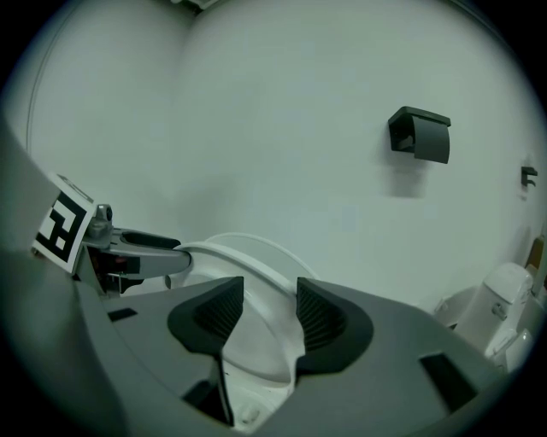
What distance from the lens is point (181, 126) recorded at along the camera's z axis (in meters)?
0.528

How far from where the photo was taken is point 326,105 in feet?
1.021

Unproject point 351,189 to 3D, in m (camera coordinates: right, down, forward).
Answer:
(0.240, -0.080, 0.353)

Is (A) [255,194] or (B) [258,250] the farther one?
(A) [255,194]

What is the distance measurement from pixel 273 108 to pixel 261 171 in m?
0.228

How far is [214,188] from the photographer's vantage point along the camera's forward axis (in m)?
0.533

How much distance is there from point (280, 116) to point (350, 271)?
59.8cm

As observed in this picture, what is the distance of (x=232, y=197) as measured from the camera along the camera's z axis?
0.510 m

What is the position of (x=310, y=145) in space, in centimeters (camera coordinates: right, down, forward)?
(11.7, -21.8, 36.4)

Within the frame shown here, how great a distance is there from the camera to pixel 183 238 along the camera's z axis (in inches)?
28.59

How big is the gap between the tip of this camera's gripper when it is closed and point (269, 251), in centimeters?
7.0

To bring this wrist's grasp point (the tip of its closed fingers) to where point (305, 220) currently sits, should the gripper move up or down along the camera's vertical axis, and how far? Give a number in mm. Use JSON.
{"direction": "up", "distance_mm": 35}

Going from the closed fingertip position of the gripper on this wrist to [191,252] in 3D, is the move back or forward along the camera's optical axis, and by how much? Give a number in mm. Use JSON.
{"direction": "forward", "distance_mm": 45}

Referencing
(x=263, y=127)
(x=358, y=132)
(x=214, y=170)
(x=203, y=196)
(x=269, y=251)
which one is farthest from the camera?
(x=203, y=196)

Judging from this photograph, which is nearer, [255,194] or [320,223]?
[320,223]

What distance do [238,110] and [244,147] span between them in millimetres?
159

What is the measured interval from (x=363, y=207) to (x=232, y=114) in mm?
581

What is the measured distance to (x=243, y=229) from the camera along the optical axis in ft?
1.736

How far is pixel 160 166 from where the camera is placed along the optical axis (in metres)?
0.557

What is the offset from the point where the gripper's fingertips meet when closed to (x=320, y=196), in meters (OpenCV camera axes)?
(0.159, -0.112, 0.285)

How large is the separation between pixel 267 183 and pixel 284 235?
198 mm

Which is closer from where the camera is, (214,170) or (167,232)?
(214,170)

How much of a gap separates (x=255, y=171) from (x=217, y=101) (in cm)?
38.2

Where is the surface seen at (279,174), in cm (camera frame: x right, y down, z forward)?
(2.3, -13.8, 42.1)

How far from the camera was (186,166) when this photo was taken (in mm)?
571

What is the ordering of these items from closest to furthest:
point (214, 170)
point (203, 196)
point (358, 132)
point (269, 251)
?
point (269, 251) < point (358, 132) < point (214, 170) < point (203, 196)

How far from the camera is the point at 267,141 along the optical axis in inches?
15.97
